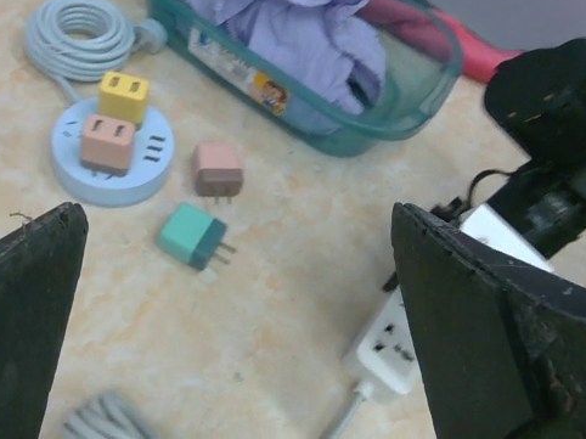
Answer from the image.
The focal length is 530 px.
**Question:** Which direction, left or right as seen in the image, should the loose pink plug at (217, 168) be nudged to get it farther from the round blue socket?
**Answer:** right

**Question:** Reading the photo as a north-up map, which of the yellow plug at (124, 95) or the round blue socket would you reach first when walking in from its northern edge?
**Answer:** the yellow plug

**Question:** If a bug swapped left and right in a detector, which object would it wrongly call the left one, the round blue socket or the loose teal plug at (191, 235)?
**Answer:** the loose teal plug

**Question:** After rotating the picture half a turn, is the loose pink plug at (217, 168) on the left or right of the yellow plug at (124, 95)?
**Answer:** left

